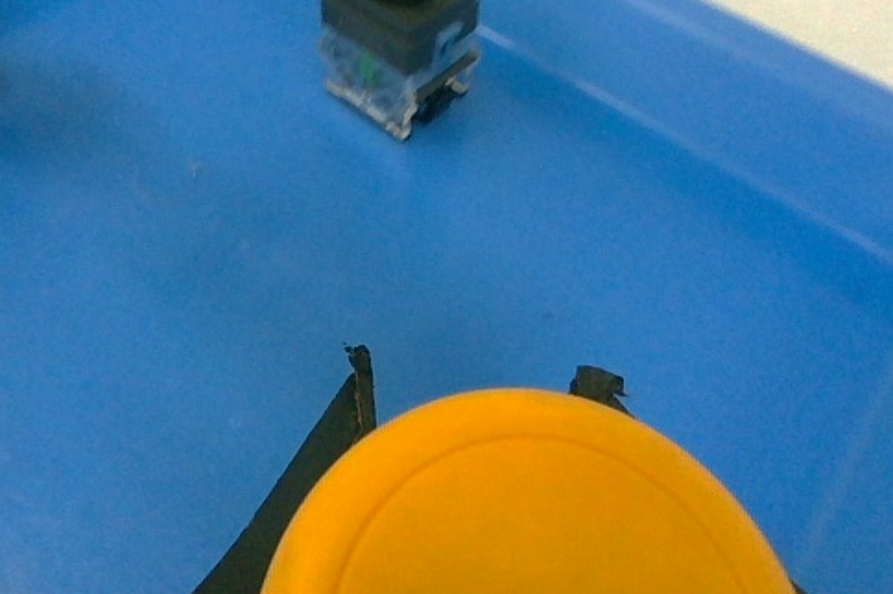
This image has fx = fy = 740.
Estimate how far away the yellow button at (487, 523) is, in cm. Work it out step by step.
Actual size ≈ 4.2 cm
Opposite edges: (292, 523), (751, 523)
Size in pixels = 751 − 292 = 459 px
Depth = focal length × actual size ÷ size in pixels = 740 × 4.2 ÷ 459 = 6.8 cm
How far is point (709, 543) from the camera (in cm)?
6.4
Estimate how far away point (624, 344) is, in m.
0.172
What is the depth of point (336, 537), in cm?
6.5
